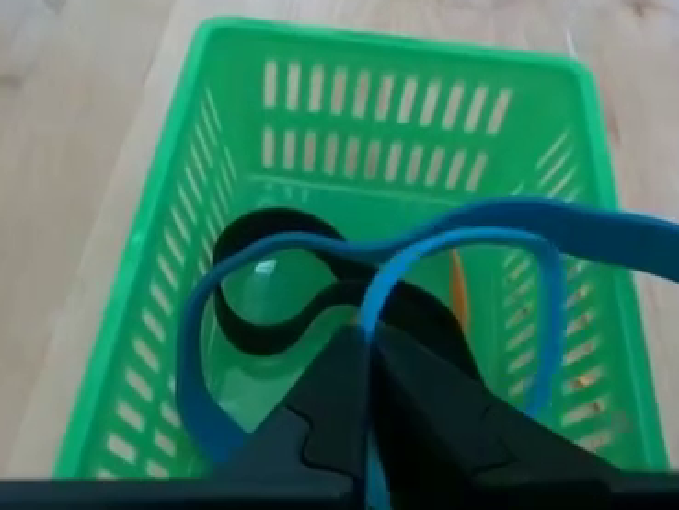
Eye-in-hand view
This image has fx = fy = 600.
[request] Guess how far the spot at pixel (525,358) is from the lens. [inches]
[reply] 6.7 inches
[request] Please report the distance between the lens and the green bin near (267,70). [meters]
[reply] 0.176 meters
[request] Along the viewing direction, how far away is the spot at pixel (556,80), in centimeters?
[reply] 17.0 centimeters
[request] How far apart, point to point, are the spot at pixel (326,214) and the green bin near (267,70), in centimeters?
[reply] 5.2 centimeters
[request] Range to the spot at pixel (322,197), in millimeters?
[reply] 205 millimeters
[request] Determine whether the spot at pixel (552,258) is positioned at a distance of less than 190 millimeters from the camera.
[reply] yes
